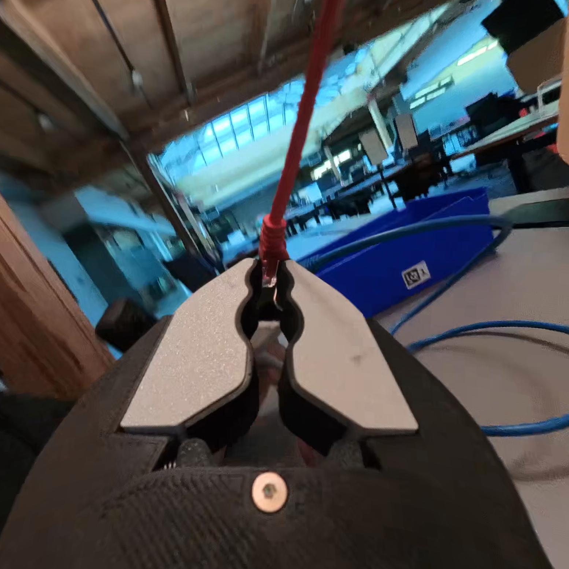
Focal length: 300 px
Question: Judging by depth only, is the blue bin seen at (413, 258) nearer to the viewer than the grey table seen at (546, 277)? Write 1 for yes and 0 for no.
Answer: 0

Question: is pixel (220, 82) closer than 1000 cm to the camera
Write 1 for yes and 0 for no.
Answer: 1

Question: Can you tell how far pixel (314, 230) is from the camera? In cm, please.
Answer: 188.5

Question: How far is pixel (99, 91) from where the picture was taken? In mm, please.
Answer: 3778

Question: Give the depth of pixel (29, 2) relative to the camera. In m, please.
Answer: 2.381

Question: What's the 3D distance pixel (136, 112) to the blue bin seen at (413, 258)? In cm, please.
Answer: 555.5

